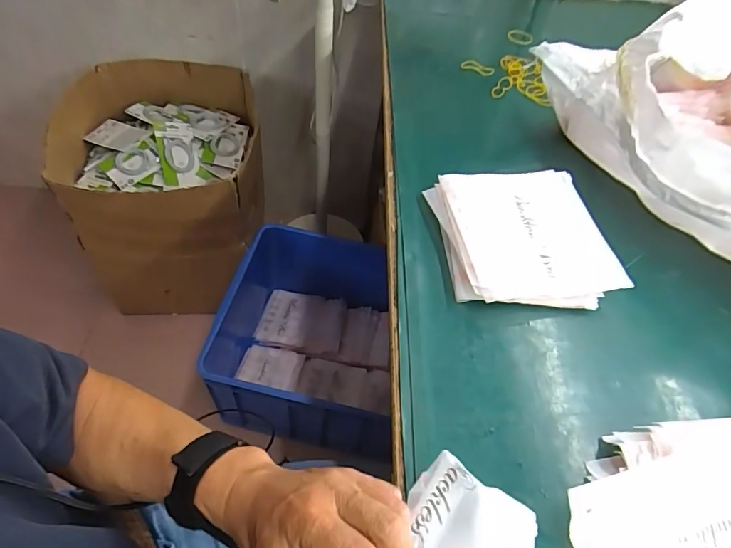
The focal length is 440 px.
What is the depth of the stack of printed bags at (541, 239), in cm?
52.2
